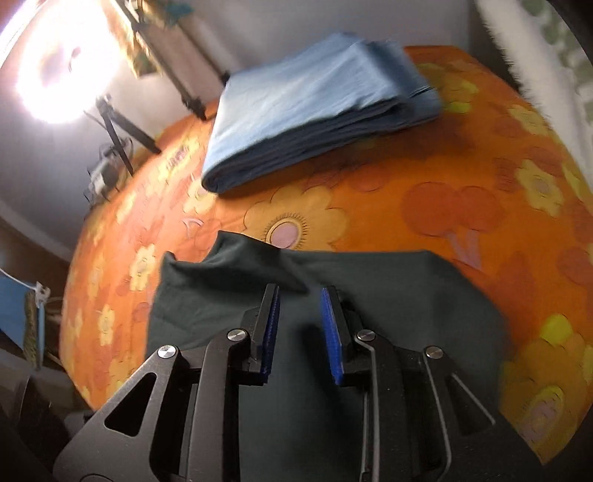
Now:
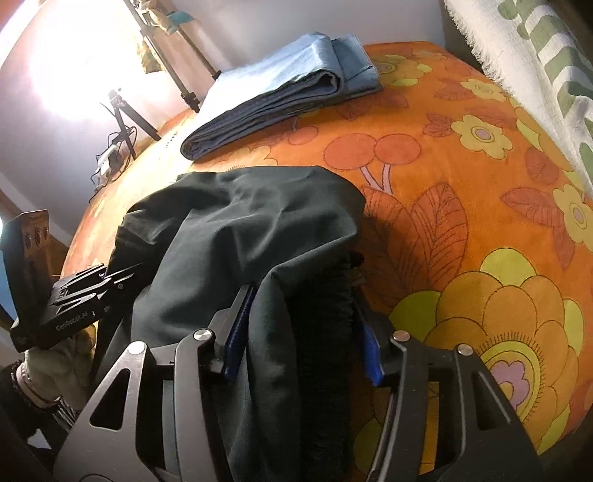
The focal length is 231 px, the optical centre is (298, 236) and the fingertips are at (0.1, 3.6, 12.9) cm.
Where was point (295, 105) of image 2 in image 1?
[355, 135]
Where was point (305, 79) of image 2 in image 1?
[372, 106]
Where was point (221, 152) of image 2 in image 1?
[258, 189]
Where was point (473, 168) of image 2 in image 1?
[541, 236]
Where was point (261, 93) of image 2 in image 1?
[312, 118]
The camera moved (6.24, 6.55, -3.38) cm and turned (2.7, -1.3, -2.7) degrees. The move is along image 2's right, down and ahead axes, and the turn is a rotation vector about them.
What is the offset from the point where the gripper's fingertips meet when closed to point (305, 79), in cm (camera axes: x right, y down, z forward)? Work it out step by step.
Match in image 1: (372, 106)
Lens distortion: too large to triangulate
Depth ≈ 19.8 cm
Right of the camera ≈ 0.8 cm
Down from the camera ≈ -16.2 cm
From the fingertips = (right, down, depth) − fingertips = (0.8, -16.2, 19.8) − (0.1, 3.6, 12.9) = (0.7, -19.8, 6.9) cm
Is that point where the fingertips would close? no
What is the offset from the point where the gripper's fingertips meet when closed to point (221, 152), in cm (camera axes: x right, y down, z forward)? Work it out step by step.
Match in image 1: (258, 189)
Lens distortion: too large to triangulate
Depth ≈ 26.4 cm
Right of the camera ≈ -9.5 cm
Down from the camera ≈ -10.4 cm
From the fingertips = (right, down, depth) − fingertips = (-9.5, -10.4, 26.4) − (0.1, 3.6, 12.9) = (-9.6, -14.0, 13.5) cm
Is that point where the fingertips would close? no
